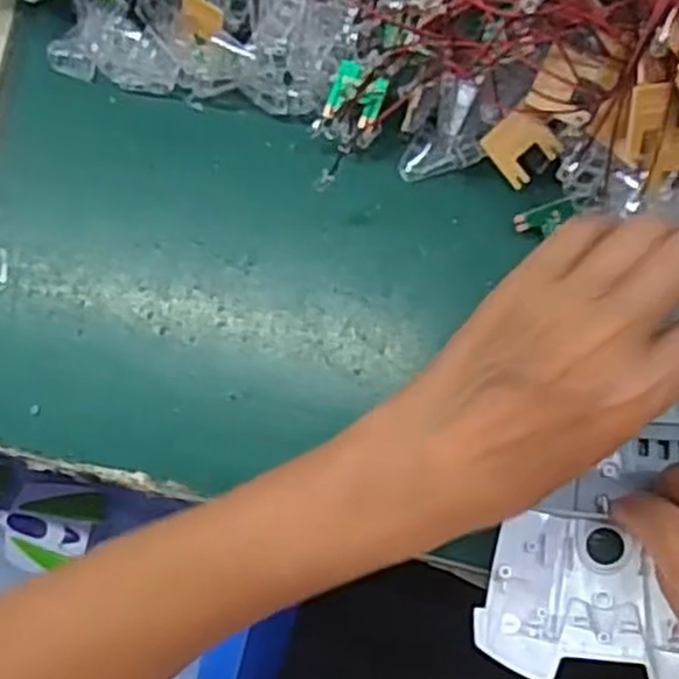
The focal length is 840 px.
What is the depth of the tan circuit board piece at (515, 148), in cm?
34.6
